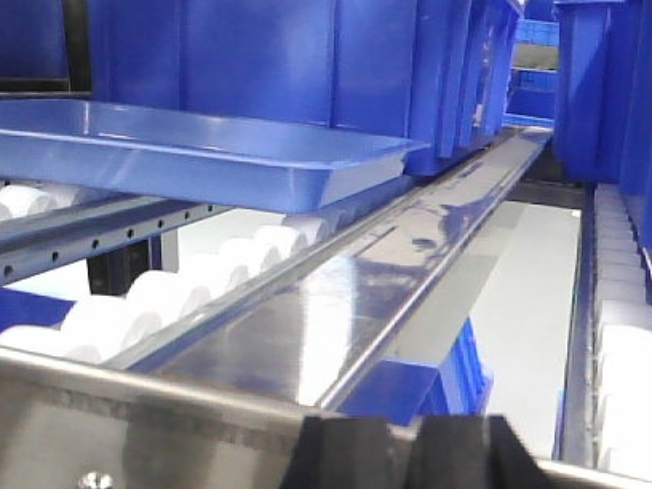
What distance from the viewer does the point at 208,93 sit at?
0.70 meters

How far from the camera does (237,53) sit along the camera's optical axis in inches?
26.87

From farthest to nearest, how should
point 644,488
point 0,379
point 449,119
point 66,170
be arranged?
point 449,119 → point 66,170 → point 0,379 → point 644,488

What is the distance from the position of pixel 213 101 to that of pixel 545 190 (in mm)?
364

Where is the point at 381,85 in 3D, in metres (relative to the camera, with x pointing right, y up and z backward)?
(0.045, 0.129, -0.643)

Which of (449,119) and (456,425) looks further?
(449,119)

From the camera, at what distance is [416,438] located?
101mm

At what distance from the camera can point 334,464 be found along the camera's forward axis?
3.77 inches

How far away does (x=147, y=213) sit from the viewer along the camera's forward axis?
588 mm

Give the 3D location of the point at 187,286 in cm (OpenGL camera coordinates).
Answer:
(-5.2, -1.6, -30.6)

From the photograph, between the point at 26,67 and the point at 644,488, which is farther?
the point at 26,67

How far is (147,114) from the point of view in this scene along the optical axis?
622 millimetres

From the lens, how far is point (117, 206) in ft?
1.74

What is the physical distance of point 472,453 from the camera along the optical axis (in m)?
0.10

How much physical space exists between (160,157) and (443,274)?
15.5cm

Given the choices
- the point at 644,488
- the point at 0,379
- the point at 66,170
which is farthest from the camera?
the point at 66,170

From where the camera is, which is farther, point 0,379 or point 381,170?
point 381,170

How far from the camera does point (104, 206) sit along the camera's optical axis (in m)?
0.51

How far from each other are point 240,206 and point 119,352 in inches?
6.46

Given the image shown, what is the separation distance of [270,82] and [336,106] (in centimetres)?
6.0

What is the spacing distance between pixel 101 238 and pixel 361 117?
0.799ft

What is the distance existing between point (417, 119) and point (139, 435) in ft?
1.65

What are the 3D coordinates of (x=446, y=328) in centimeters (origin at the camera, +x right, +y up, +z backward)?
(5.5, -3.8, -35.7)
